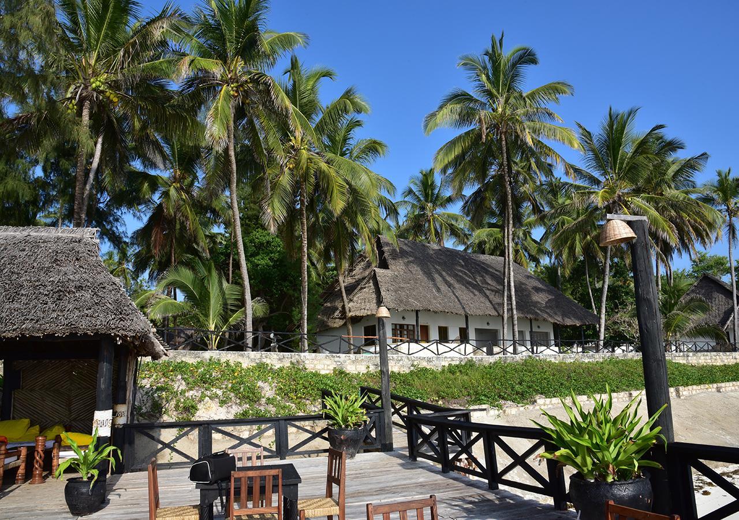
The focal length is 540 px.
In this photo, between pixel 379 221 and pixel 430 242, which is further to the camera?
pixel 430 242

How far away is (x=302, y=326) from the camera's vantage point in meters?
20.7

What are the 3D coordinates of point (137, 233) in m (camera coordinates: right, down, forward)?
(-10.98, -1.27, 25.69)

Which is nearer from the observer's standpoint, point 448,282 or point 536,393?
point 536,393

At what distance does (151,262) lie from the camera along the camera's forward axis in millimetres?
28219

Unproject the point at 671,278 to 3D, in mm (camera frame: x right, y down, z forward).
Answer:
(20730, 1289, 37281)

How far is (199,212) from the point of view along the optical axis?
2853 cm

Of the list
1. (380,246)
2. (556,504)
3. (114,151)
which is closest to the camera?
(556,504)

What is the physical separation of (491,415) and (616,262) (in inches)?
965

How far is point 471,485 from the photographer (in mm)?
7027

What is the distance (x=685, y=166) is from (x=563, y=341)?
12.5 metres

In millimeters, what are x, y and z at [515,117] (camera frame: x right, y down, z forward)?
(6243, -6095, 23141)

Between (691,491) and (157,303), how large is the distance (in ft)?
58.9

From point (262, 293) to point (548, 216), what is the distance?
15505 millimetres

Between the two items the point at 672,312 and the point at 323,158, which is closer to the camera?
the point at 323,158

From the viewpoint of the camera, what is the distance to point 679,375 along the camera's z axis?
79.2 ft

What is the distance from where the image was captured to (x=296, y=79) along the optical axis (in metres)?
20.9

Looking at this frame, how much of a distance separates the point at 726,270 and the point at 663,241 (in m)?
18.9

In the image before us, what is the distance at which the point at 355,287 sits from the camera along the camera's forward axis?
84.5ft

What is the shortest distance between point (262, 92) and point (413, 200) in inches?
748

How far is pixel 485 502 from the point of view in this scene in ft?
20.1

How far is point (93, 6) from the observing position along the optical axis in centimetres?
1600

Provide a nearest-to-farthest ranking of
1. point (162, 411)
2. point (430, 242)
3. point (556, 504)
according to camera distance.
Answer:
1. point (556, 504)
2. point (162, 411)
3. point (430, 242)
